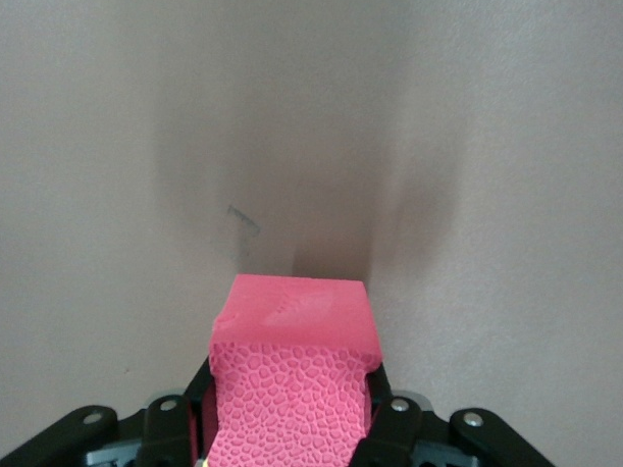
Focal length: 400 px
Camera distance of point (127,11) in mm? 193 millimetres
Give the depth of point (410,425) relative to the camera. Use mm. 105 millimetres
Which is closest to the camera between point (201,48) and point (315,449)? Point (315,449)
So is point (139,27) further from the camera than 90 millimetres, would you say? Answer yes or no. Yes
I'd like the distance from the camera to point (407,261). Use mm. 187 millimetres
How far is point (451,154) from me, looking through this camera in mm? 175 millimetres
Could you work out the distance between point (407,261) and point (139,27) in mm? 173 millimetres
